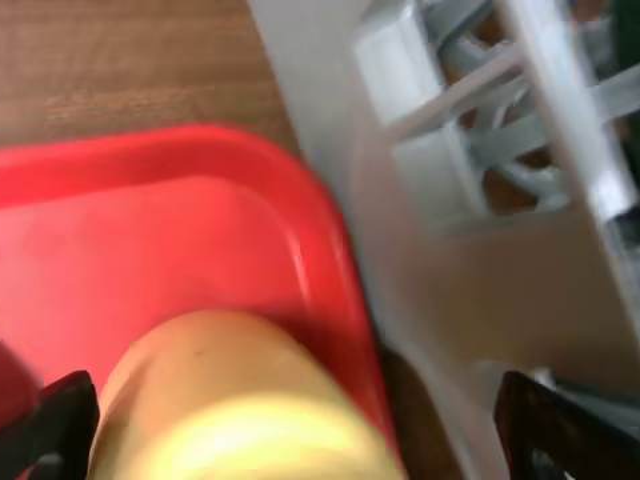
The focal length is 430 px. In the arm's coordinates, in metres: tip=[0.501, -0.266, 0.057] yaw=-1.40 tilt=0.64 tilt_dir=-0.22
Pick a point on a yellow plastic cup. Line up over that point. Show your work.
Yellow plastic cup: at (228, 392)
Going straight down, the gripper lands at: (297, 394)
Gap right in the picture ≈ -0.016 m
Gap up in the picture ≈ 0.005 m
Picture right, in the arm's axes = (cos(yaw), sin(yaw)) = (cos(-1.40), sin(-1.40)) = (0.170, -0.985)
Picture up, in the arm's axes = (-sin(yaw), cos(yaw)) = (0.985, 0.170)
Move = gap right · picture right + gap up · picture up = -0.016 · (0.170, -0.985) + 0.005 · (0.985, 0.170) = (0.002, 0.017) m
New position = tip + move = (0.501, -0.266) + (0.002, 0.017) = (0.503, -0.249) m
Length of the move = √(0.002² + 0.017²) = 0.017 m
Lined up to begin with (within 0.02 m)? 0.017 < 0.02, so yes
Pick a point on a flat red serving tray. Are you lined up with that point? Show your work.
Flat red serving tray: at (140, 228)
Going straight down, the gripper lands at: (297, 394)
Gap right in the picture ≈ -0.039 m
Gap up in the picture ≈ 0.044 m
Picture right, in the arm's axes = (cos(yaw), sin(yaw)) = (cos(-1.40), sin(-1.40)) = (0.170, -0.985)
Picture up, in the arm's axes = (-sin(yaw), cos(yaw)) = (0.985, 0.170)
Move = gap right · picture right + gap up · picture up = -0.039 · (0.170, -0.985) + 0.044 · (0.985, 0.170) = (0.037, 0.046) m
New position = tip + move = (0.501, -0.266) + (0.037, 0.046) = (0.538, -0.220) m
Length of the move = √(0.037² + 0.046²) = 0.059 m
Lined up (within 0.02 m)? 0.059 ≥ 0.02, so no
